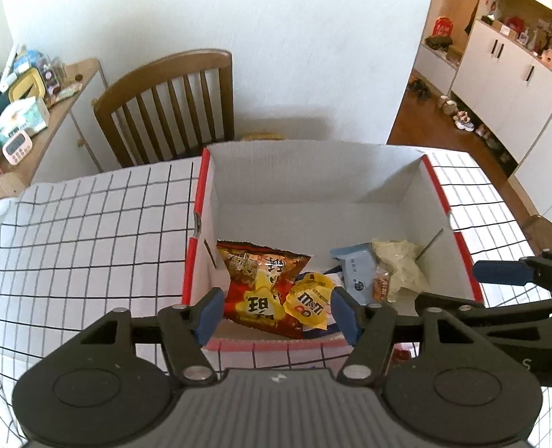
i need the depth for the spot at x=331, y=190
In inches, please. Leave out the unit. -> 14.3
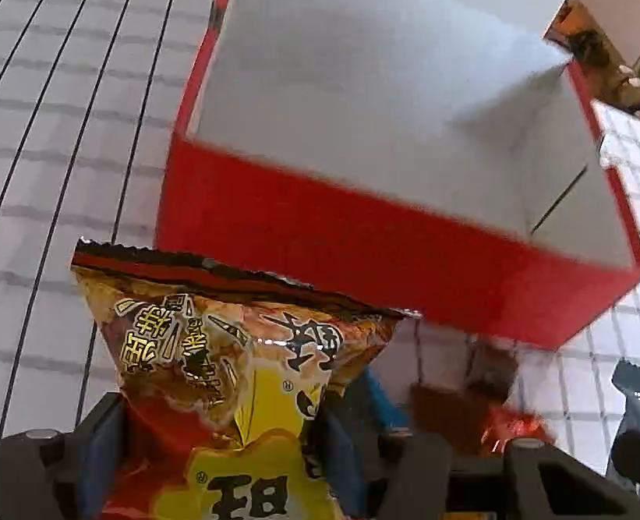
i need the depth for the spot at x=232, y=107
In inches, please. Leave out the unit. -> 16.3
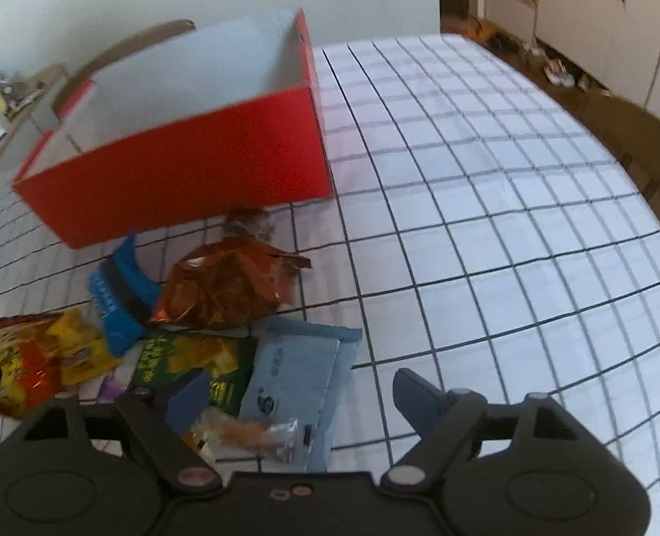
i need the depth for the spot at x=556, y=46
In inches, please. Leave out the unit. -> 62.1
